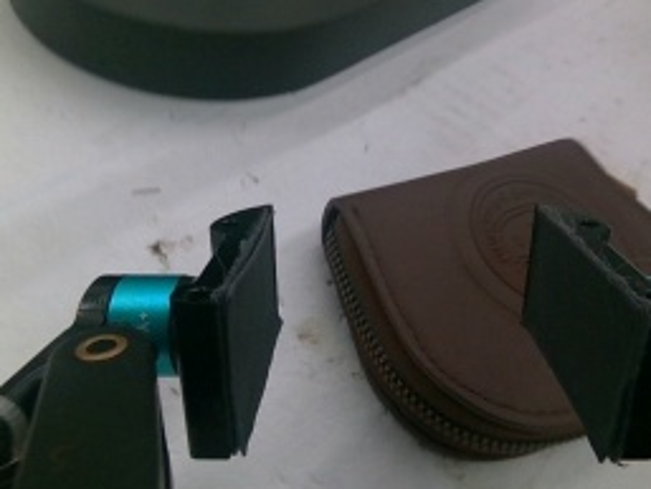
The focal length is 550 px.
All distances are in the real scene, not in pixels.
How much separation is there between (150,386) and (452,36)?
24.8cm

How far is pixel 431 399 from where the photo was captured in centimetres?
13.1

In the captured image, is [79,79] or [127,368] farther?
[79,79]

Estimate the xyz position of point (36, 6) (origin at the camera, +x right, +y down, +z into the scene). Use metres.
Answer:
(-0.100, -0.082, 0.194)

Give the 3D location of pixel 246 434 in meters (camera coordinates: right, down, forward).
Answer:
(-0.012, 0.030, 0.086)

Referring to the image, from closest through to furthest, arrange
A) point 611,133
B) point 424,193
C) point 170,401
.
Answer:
point 170,401 → point 424,193 → point 611,133

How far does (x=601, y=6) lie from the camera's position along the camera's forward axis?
12.56 inches

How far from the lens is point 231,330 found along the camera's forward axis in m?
0.08

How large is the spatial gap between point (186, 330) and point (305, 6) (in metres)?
0.22

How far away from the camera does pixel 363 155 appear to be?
8.10 inches

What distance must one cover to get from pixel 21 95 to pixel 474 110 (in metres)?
0.17

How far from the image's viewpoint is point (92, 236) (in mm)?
165

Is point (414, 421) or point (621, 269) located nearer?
point (621, 269)

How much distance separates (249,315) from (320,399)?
0.223 ft

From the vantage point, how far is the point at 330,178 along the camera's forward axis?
196 millimetres

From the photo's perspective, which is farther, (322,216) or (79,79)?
(79,79)

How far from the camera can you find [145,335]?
74 mm

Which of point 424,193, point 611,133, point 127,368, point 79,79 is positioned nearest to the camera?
point 127,368

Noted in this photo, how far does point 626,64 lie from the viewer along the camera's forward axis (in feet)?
0.94

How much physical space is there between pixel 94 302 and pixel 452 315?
86 millimetres

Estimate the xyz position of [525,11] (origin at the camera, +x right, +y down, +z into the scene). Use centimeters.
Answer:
(11.0, -12.8, 29.6)

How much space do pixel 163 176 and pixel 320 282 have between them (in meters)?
0.06

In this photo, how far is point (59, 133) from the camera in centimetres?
18.6
